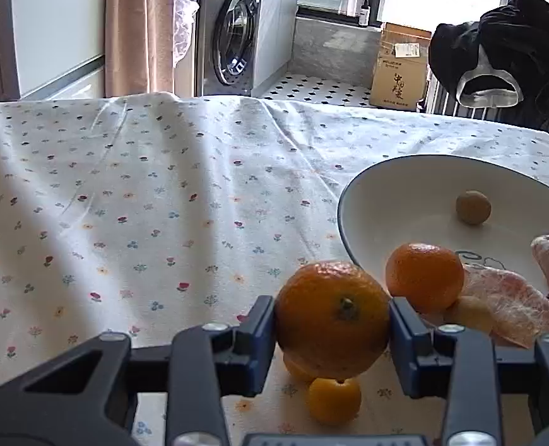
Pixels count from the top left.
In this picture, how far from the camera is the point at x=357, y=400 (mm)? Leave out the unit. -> 205
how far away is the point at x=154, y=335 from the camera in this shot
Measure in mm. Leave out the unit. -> 246
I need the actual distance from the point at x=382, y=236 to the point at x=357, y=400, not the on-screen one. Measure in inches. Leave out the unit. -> 5.1
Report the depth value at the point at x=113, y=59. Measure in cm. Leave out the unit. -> 113.4
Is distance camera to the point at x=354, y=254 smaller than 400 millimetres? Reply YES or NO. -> YES
